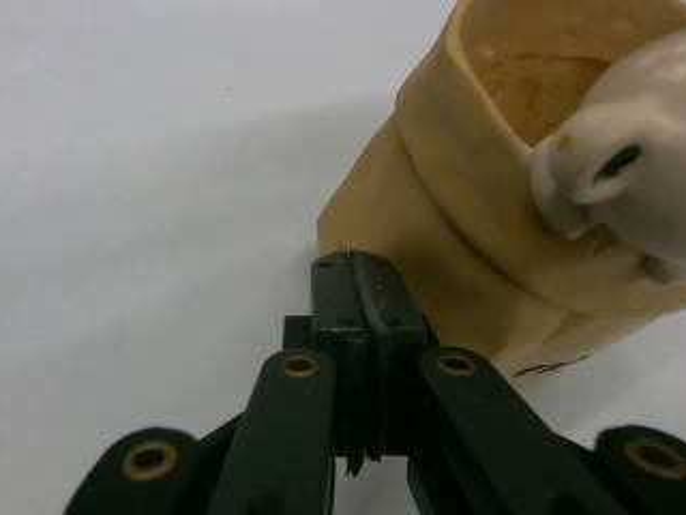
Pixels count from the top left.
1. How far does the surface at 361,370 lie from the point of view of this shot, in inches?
Approx. 2.8 inches
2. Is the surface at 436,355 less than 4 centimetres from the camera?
No
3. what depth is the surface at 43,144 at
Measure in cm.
Approx. 14.1 centimetres
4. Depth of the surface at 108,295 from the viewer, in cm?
Approx. 12.2 centimetres
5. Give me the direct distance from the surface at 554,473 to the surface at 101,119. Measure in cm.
Approx. 16.3 centimetres
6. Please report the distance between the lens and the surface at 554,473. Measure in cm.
Approx. 4.8 centimetres
